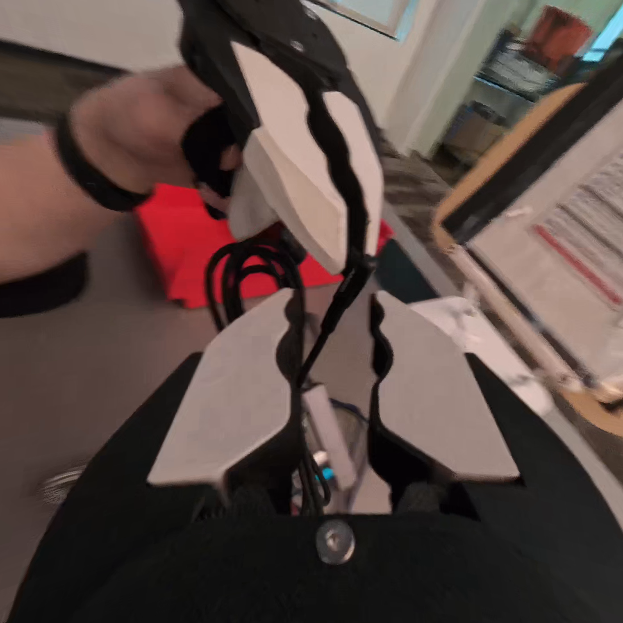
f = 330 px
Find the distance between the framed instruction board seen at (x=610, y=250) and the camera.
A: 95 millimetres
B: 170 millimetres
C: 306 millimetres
C
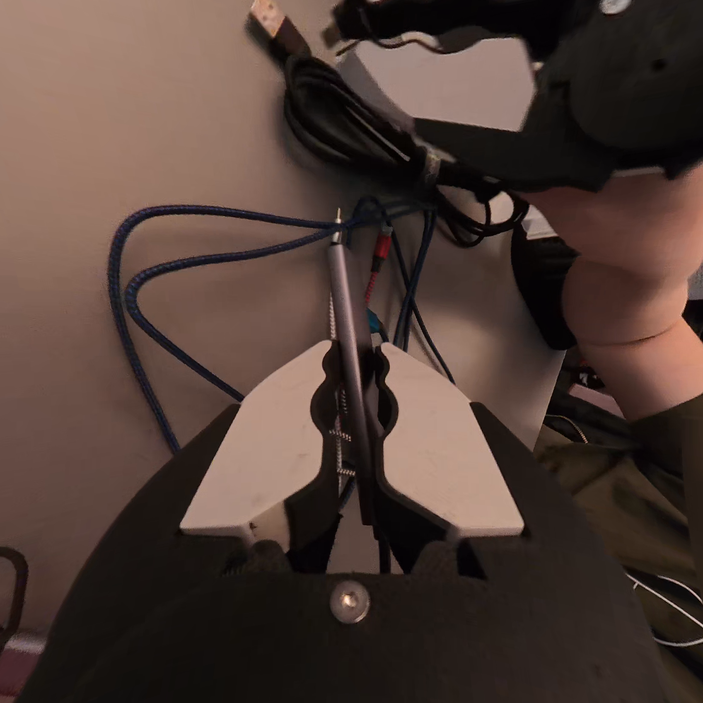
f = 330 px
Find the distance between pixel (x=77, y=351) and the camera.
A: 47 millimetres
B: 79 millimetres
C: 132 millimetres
C
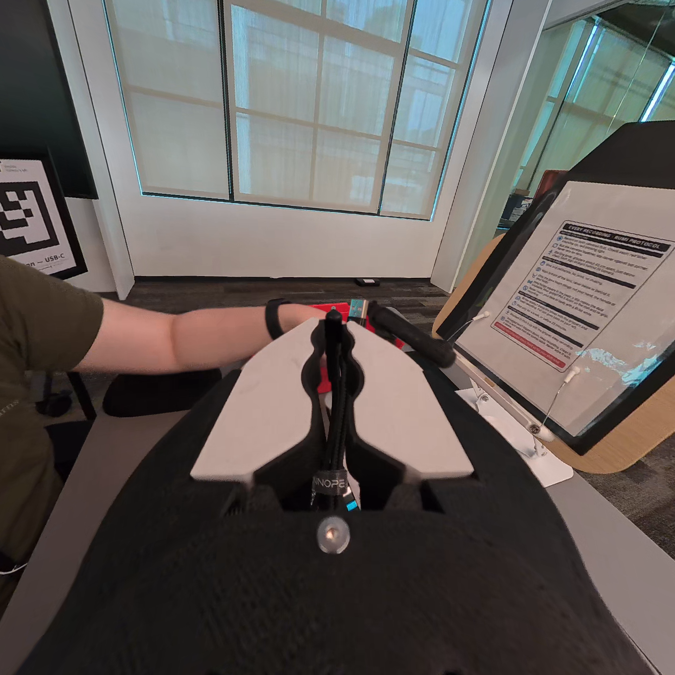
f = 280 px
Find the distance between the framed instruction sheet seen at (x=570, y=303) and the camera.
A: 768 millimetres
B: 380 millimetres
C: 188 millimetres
B
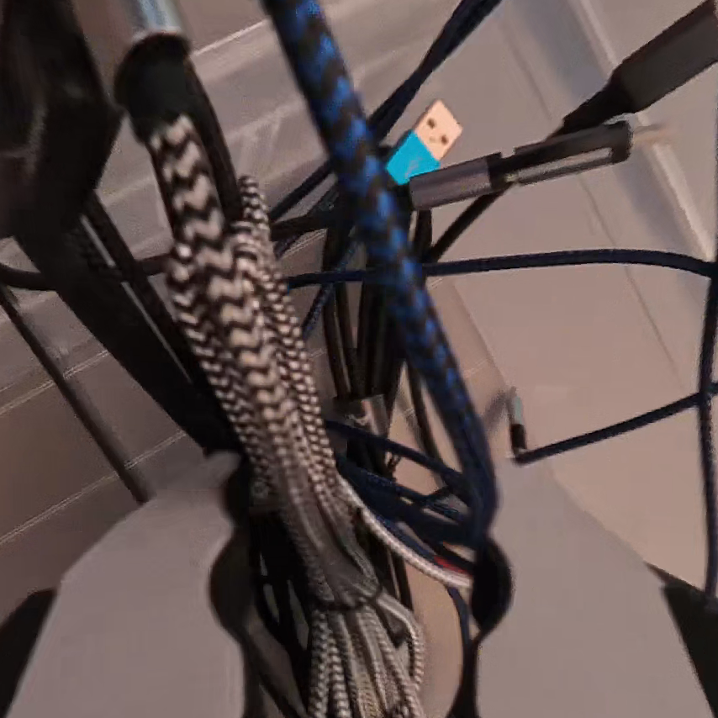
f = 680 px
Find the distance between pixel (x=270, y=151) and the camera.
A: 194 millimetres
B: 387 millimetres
A
